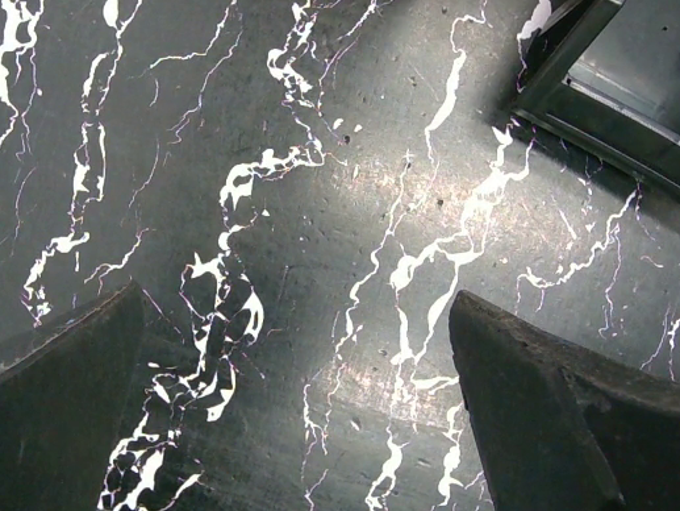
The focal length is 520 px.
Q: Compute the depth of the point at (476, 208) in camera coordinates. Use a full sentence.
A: From the viewpoint of this photo, the point at (476, 208) is 11.7 inches away.
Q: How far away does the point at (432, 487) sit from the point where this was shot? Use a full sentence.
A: Looking through the camera, the point at (432, 487) is about 12.0 inches away.
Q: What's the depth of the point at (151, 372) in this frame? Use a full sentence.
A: The camera sees the point at (151, 372) at a depth of 11.5 inches.
